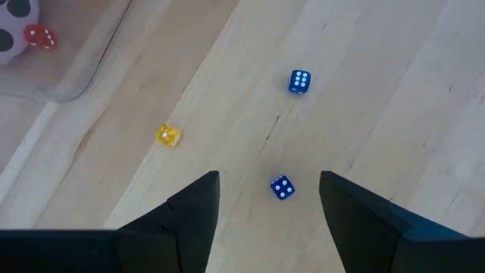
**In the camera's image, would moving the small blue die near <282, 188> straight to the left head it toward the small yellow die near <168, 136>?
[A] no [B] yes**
B

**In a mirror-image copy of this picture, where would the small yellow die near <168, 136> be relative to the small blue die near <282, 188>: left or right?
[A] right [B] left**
A

